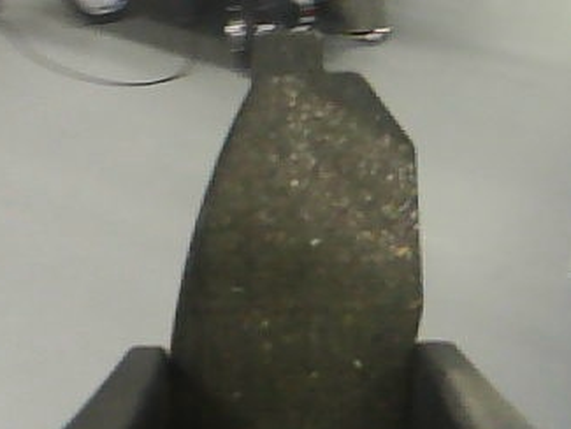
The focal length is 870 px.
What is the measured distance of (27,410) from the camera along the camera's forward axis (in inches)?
54.18

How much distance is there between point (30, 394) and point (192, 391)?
1373mm

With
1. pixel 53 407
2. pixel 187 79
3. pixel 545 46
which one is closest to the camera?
pixel 53 407

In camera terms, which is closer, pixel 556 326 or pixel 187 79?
pixel 556 326

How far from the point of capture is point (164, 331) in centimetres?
150.5

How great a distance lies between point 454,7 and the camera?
99.20 inches

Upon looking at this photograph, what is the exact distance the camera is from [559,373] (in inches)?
57.01

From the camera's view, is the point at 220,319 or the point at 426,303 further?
the point at 426,303

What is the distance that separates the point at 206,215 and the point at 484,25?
2448 millimetres

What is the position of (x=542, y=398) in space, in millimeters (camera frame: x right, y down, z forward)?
(413, 296, 1406)

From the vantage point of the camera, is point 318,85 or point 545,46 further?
point 545,46

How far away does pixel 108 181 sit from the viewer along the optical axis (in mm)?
1836

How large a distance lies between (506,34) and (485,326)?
113.6cm

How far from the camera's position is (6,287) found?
62.68 inches

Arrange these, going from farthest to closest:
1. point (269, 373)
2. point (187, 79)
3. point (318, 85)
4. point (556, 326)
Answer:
point (187, 79)
point (556, 326)
point (318, 85)
point (269, 373)

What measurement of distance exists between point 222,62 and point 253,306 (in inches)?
84.67

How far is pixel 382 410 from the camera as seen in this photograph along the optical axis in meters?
0.114

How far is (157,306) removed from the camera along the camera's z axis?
155.1cm

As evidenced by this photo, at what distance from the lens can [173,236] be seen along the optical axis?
5.564ft

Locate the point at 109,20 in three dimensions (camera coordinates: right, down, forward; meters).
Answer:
(-0.489, -0.540, 2.400)

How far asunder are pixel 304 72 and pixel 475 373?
0.053m

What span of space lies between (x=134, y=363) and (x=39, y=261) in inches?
62.76

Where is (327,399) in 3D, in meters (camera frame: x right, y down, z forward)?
(0.005, 0.024, 0.113)
